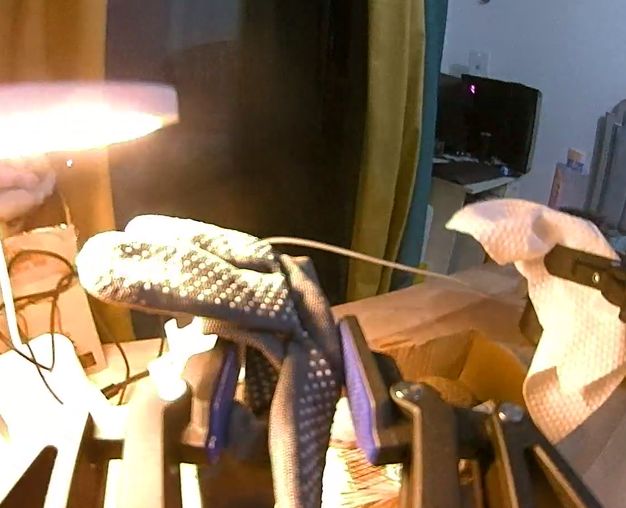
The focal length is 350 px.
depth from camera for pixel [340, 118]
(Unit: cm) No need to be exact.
89

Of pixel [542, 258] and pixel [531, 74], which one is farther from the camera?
pixel [531, 74]

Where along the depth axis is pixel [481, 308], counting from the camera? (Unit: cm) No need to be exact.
44

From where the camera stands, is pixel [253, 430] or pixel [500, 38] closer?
pixel [253, 430]

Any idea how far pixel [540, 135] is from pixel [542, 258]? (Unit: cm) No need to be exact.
195

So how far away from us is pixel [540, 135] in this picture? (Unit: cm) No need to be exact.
157

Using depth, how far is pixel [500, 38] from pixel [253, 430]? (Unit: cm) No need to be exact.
220

